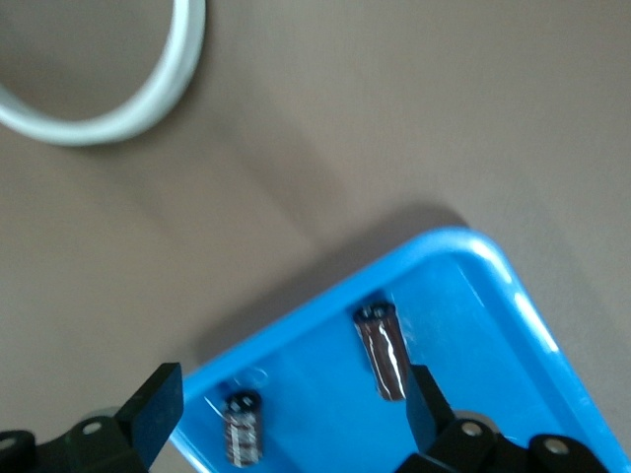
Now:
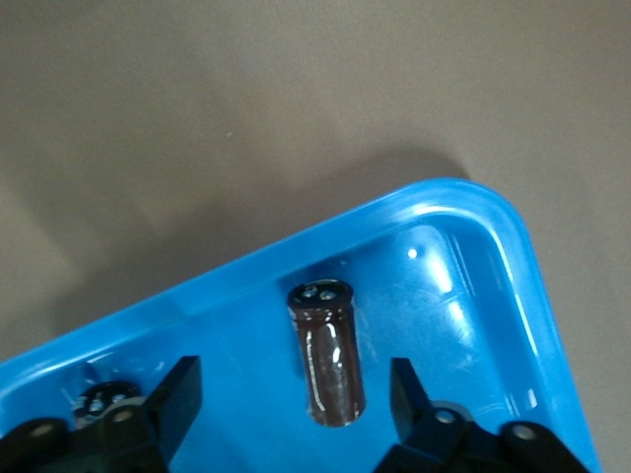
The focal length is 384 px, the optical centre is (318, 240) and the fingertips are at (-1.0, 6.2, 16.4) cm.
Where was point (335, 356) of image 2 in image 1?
[390, 352]
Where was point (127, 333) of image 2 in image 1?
[245, 358]
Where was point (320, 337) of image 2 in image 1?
[378, 341]
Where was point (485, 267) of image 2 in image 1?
[486, 284]
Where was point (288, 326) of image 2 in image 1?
[356, 336]
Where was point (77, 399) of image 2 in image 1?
[220, 404]
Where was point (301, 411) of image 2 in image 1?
[372, 394]
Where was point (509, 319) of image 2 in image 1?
[513, 322]
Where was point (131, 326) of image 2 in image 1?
[247, 353]
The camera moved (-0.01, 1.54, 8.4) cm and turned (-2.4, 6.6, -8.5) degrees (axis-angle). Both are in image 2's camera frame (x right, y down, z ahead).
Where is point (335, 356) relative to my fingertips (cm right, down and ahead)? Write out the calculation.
Match in image 1: (390, 352)
Lens distortion: small, but the parallax is too slight for a reliable depth
Depth by eye: about 16.4 cm
Right of the camera = (x - centre x) * depth / focal length = (335 - 318) * 16.4 / 384 = 0.7 cm
Down from the camera = (y - centre y) * depth / focal length = (356 - 240) * 16.4 / 384 = 5.0 cm
Offset = (right, down, depth) - fingertips = (0.7, 5.0, 16.4) - (-1.0, 6.2, 16.4) = (1.7, -1.2, 0.0) cm
Between the fingers? maybe
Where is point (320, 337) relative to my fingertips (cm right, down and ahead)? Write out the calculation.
Match in image 1: (378, 341)
Lens distortion: small
Without the rotation = (378, 341) rotated by (2.4, -6.6, 8.5) degrees = (319, 328)
Disparity in y = 328 - 337 = -9 px, too small to triangulate
Depth by eye: about 16.1 cm
Right of the camera = (x - centre x) * depth / focal length = (320 - 318) * 16.1 / 384 = 0.1 cm
Down from the camera = (y - centre y) * depth / focal length = (337 - 240) * 16.1 / 384 = 4.1 cm
Offset = (right, down, depth) - fingertips = (0.1, 4.1, 16.1) - (-1.0, 6.2, 16.4) = (1.1, -2.1, -0.3) cm
Between the fingers? no
